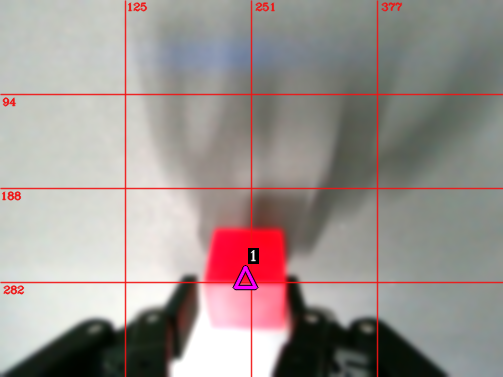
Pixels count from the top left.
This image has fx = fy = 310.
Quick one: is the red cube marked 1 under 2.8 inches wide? Yes.
